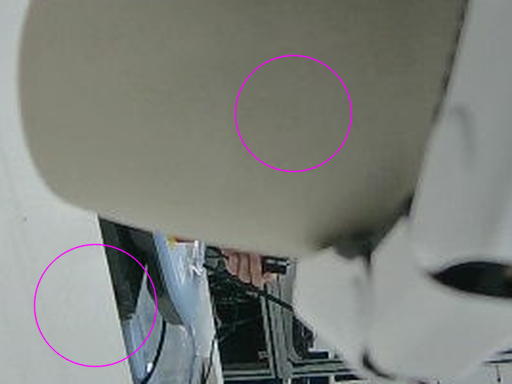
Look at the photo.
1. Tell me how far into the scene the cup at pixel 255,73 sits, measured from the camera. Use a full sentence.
The estimated depth of the cup at pixel 255,73 from the camera is 12 centimeters.
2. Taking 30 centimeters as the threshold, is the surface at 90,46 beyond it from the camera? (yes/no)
no
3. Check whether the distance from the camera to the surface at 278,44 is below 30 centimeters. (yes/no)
yes
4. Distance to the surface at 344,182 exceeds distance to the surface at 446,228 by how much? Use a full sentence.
In this image, the surface at 344,182 is behind the surface at 446,228 by roughly 2 centimeters.
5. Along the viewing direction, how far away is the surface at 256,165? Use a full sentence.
The distance between the lens and the surface at 256,165 is 12 centimeters.
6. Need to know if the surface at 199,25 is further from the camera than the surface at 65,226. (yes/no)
no
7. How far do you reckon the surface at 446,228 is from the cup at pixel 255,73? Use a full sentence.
The direct distance between the surface at 446,228 and the cup at pixel 255,73 works out to 4 centimeters.
